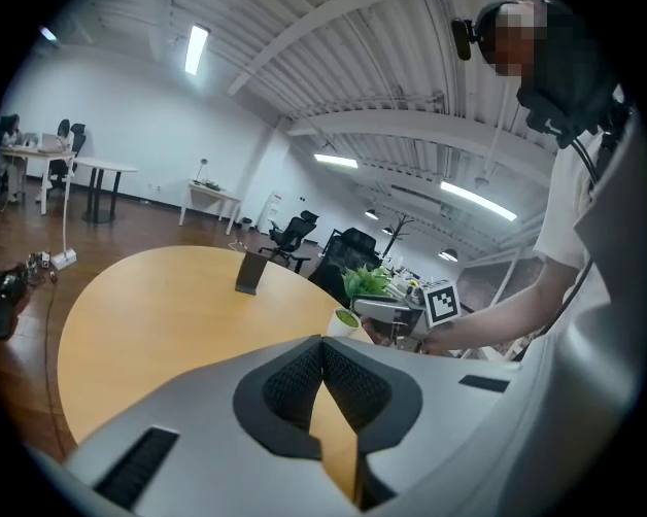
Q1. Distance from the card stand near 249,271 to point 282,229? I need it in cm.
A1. Approx. 458.6 centimetres

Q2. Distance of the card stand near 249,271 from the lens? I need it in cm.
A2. Approx. 53.9 centimetres

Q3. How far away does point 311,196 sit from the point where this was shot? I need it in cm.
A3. Approx. 498.5 centimetres

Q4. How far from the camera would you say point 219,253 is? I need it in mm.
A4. Approx. 688 millimetres

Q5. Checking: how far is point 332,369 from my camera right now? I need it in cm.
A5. Approx. 8.6 centimetres

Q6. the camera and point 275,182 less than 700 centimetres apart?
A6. Yep

